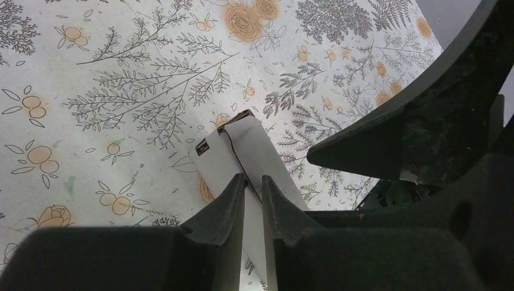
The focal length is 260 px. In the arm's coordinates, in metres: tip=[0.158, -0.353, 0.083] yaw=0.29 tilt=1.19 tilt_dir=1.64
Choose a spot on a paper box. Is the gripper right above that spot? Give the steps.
Paper box: at (242, 145)
Going straight down, the gripper lands at: (254, 181)
Offset right in the image: about -0.008 m
Offset up in the image: about 0.020 m
Image right, in the arm's axes = (cos(yaw), sin(yaw)) = (cos(0.29), sin(0.29)) = (0.958, 0.286)
Image up, in the arm's axes = (-sin(yaw), cos(yaw)) = (-0.286, 0.958)
Move = offset right * image right + offset up * image up = -0.008 * (0.958, 0.286) + 0.020 * (-0.286, 0.958) = (-0.013, 0.017) m
New position = tip + move = (0.158, -0.353) + (-0.013, 0.017) = (0.145, -0.336) m
Length of the move = sqrt((-0.013)^2 + 0.017^2) = 0.021 m
Lined up (within 0.02 m)? 0.021 >= 0.02, so no
